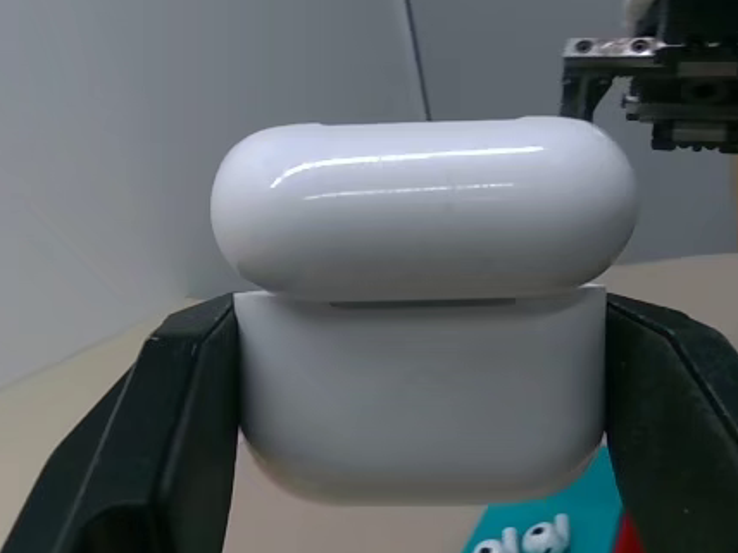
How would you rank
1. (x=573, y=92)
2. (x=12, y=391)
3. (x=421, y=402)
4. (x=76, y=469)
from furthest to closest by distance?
(x=12, y=391) → (x=573, y=92) → (x=421, y=402) → (x=76, y=469)

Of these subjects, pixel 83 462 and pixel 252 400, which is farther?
pixel 252 400

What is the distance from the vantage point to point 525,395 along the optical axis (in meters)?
0.085

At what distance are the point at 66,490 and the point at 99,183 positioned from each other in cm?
85.0

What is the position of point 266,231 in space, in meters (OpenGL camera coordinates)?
(-0.011, 0.005, -0.075)

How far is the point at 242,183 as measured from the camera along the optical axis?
3.04 inches

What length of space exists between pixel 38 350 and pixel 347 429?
75.1cm

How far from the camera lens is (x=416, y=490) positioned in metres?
0.089

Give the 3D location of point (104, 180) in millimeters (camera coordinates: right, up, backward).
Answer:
(-334, 122, -849)

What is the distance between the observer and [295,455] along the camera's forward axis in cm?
8.8

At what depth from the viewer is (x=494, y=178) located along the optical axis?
7.5cm

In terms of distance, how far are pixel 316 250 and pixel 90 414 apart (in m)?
0.029

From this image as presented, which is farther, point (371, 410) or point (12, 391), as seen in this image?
point (12, 391)

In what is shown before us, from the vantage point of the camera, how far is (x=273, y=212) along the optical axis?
74 millimetres

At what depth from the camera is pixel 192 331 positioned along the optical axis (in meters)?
0.083

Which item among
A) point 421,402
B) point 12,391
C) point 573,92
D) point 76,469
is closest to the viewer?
point 76,469

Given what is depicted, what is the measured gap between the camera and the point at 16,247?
2.419ft

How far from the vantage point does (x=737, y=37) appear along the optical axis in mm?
214

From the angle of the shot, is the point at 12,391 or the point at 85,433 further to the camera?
the point at 12,391

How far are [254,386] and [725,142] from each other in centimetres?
22.5

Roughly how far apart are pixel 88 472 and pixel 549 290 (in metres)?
0.053

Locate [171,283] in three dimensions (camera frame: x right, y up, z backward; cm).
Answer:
(-26.9, -1.0, -91.9)

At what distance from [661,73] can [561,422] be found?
18.2 cm
